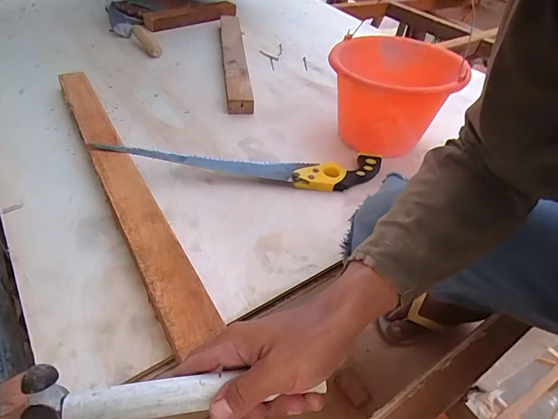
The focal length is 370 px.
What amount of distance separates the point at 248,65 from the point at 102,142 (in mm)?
481

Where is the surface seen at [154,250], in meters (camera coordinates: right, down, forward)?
(-0.159, 0.053, 0.468)

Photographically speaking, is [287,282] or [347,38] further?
[347,38]

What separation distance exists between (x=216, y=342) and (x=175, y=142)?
0.529 meters

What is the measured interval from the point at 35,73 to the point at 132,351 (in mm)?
736

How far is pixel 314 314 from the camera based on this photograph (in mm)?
286

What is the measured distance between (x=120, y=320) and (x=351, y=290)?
0.292m

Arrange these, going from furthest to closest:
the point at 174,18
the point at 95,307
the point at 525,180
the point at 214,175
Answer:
1. the point at 174,18
2. the point at 214,175
3. the point at 95,307
4. the point at 525,180

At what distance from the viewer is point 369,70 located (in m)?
0.763

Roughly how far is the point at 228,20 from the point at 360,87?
0.795 m

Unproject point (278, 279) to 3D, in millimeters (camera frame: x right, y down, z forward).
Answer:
(-1, 94, 502)

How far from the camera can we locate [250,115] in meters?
0.823

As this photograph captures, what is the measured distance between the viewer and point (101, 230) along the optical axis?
0.540 m

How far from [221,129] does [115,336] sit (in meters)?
0.463

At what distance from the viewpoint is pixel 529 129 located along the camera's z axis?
275mm

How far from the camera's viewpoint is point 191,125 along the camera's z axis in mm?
766

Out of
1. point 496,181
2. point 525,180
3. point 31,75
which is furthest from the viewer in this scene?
point 31,75

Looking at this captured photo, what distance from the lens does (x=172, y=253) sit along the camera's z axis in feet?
1.540

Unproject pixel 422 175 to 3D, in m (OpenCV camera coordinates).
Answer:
(0.141, -0.033, 0.378)

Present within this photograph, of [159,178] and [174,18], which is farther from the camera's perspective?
[174,18]

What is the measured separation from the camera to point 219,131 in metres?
0.753

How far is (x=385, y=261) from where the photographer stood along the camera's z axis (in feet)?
1.035

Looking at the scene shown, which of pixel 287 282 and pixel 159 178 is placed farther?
pixel 159 178
